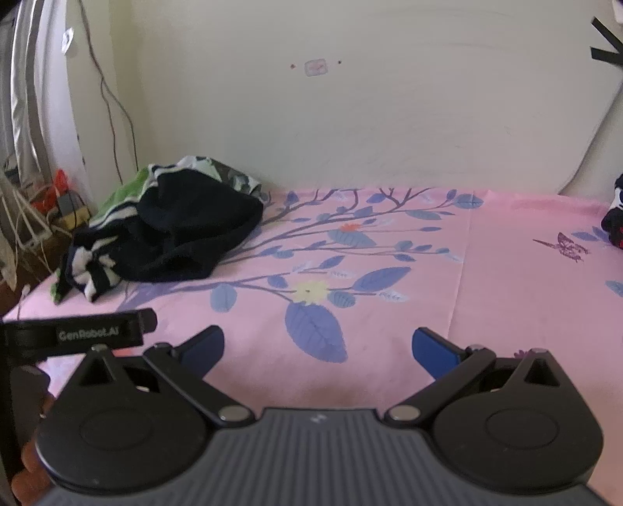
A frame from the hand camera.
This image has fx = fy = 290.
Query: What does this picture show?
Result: A black gripper faces a bed or similar surface covered with a leaf-patterned pink sheet, with a bundle of dark fabric lying on it and a pale wall behind.
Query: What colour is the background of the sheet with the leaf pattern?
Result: The sheet's background is pink.
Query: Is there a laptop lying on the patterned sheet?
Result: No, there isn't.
Query: Can you tell how far the wall seen at x=389, y=117 is from the camera? In millimetres, please. Digits only.
Result: 372
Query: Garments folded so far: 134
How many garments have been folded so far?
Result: 134 garments
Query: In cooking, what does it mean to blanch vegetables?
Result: It means briefly boiling them and then cooling them quickly in ice water.
